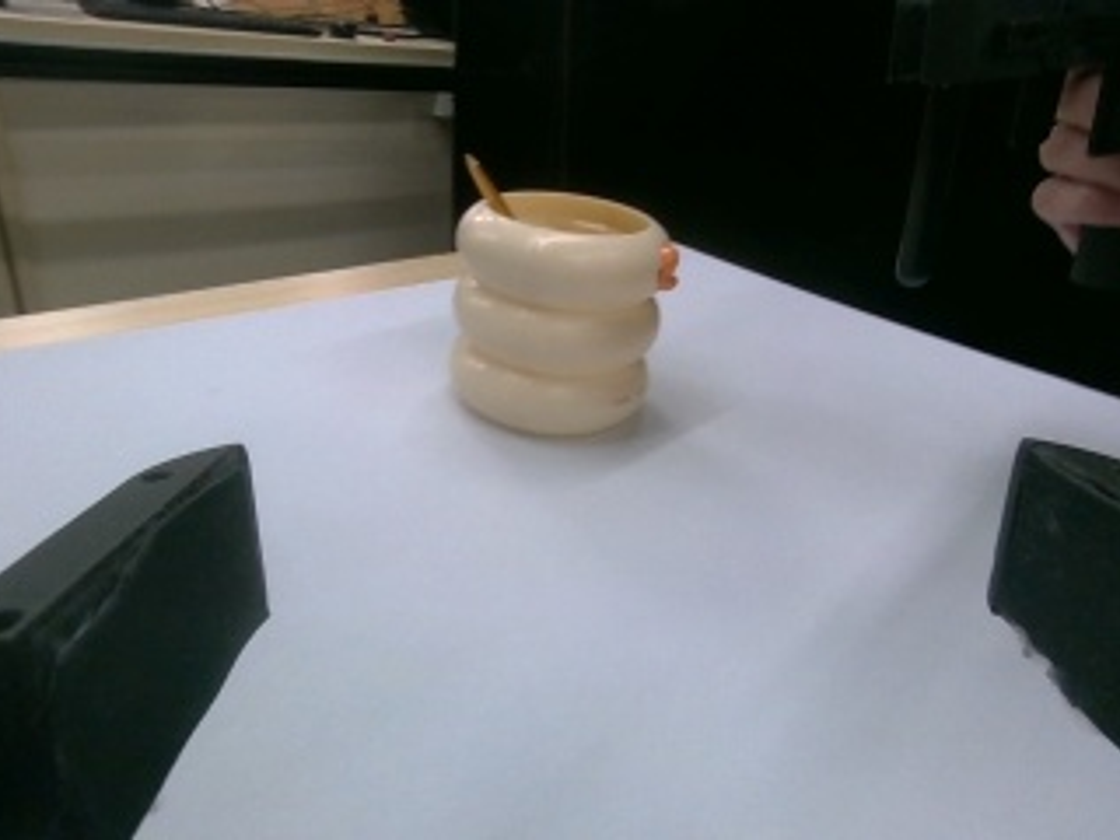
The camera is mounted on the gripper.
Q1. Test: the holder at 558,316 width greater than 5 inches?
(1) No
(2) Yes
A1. 1

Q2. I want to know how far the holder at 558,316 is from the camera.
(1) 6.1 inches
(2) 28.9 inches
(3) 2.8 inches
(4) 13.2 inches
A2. 4

